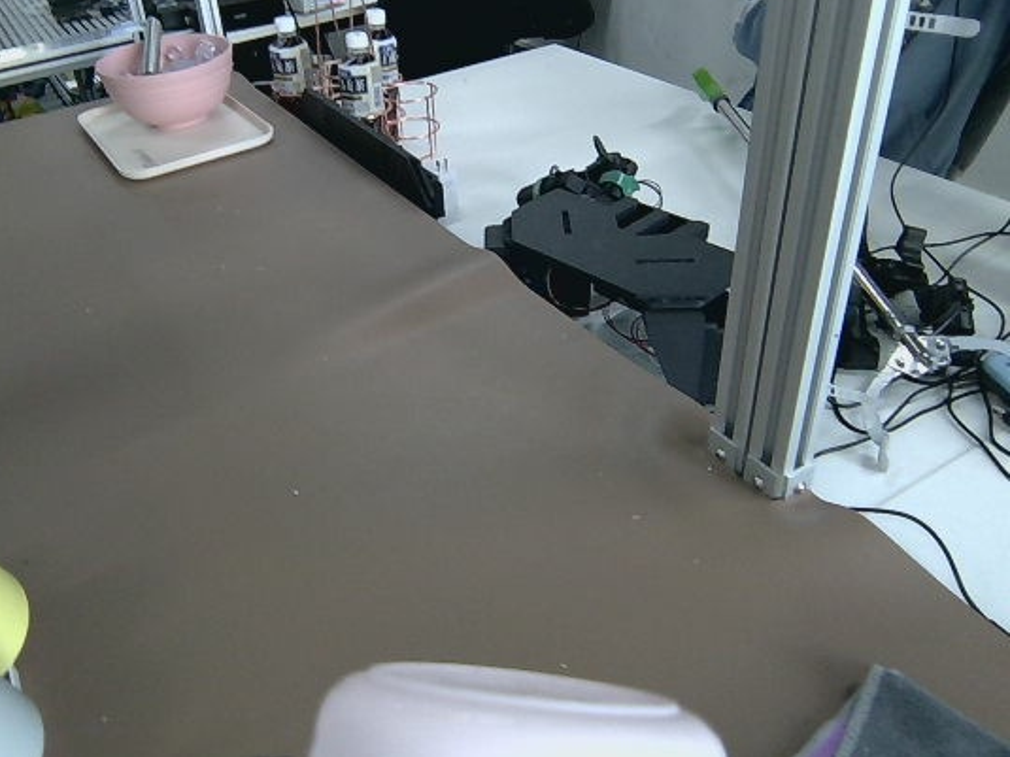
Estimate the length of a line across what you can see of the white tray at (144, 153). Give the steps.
Physical size ≈ 26.2 cm
Edges: (96, 143), (272, 132)
Size in pixels = sqrt((272 - 96)^2 + (143 - 132)^2) = 176 px
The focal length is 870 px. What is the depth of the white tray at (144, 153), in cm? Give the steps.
Distance = focal length * physical size / size in pixels = 870 * 26.2 / 176 = 129.5 cm
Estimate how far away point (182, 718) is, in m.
0.49
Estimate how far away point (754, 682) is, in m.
0.48
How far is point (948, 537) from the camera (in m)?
0.67
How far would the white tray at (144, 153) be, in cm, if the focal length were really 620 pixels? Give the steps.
Distance = focal length * physical size / size in pixels = 620 * 26.2 / 176 = 92.3 cm
